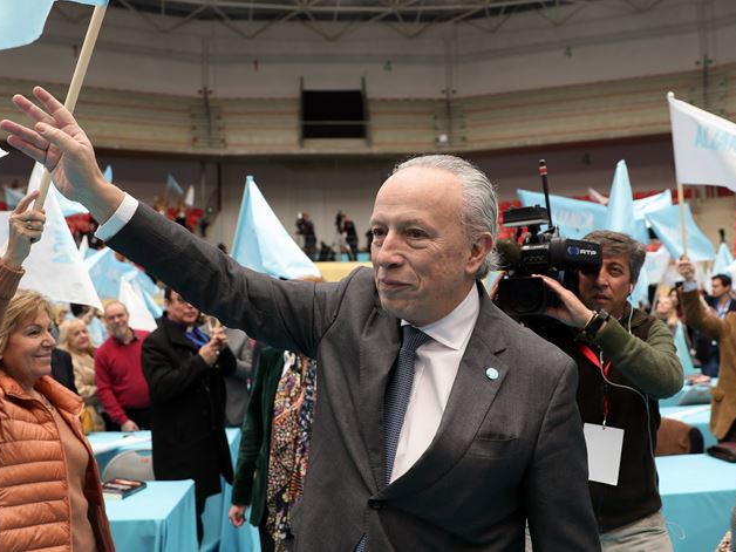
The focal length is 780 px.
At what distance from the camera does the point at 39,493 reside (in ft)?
7.21

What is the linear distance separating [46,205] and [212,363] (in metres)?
1.07

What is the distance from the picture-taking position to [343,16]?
67.4ft

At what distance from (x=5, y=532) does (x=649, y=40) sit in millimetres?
20409

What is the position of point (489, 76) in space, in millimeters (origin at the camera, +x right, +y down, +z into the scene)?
(3238, -5313, 20800)

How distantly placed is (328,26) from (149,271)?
20.6 metres

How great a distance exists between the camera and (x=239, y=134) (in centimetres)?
2032

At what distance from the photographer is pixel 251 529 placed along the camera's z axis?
4232 millimetres

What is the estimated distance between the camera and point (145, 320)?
6.50 meters

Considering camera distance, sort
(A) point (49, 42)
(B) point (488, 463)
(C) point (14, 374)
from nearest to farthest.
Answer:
(B) point (488, 463)
(C) point (14, 374)
(A) point (49, 42)

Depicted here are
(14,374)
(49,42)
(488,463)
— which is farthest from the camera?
(49,42)

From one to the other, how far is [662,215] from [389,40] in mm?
14821

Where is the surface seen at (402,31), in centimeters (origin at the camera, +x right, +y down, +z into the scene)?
(93, -654, 2086)

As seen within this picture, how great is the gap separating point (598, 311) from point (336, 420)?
109cm

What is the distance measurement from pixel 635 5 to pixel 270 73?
9531 millimetres

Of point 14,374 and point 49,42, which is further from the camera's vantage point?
point 49,42

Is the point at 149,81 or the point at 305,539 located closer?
the point at 305,539

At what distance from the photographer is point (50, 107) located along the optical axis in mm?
1259

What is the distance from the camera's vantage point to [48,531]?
85.9 inches

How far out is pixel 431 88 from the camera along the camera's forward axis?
20.9 m

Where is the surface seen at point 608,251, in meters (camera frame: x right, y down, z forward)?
(0.72, -0.07, 2.33)

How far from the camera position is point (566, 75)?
20215 millimetres
